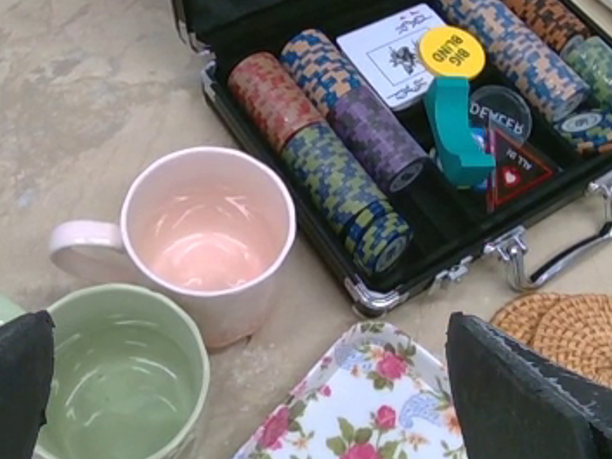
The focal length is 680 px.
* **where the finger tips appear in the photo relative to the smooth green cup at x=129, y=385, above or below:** above
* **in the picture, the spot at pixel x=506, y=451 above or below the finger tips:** below
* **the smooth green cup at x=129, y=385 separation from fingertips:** 10 inches
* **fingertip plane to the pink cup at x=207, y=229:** 8 inches
